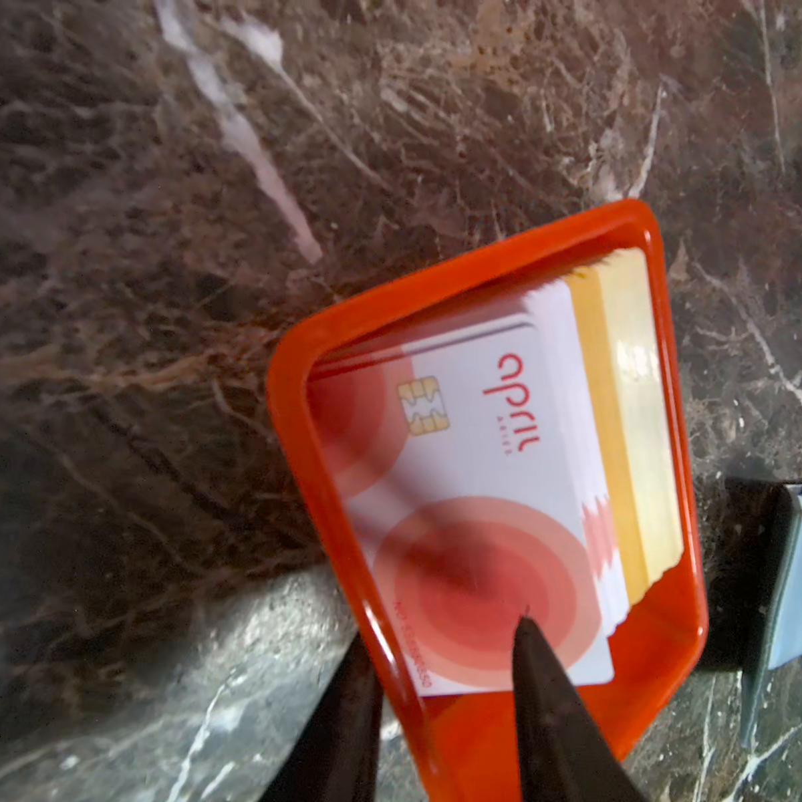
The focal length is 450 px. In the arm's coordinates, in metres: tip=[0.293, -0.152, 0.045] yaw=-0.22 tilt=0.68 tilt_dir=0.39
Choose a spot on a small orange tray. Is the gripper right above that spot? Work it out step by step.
Small orange tray: pixel (660, 630)
Going straight down, the gripper lands at: (407, 614)
Gap right in the image ≈ 0.085 m
Gap up in the image ≈ -0.027 m
Image right, in the arm's axes = (cos(yaw), sin(yaw)) = (cos(-0.22), sin(-0.22)) = (0.976, -0.218)
Image up, in the arm's axes = (-sin(yaw), cos(yaw)) = (0.218, 0.976)
Move = gap right × image right + gap up × image up = 0.085 × (0.976, -0.218) + (-0.027) × (0.218, 0.976) = (0.077, -0.045) m
Target = tip + move = (0.293, -0.152) + (0.077, -0.045) = (0.370, -0.197) m
Length of the move = √(0.077² + (-0.045)²) = 0.089 m
Lined up (within 0.02 m)? 0.089 ≥ 0.02, so no
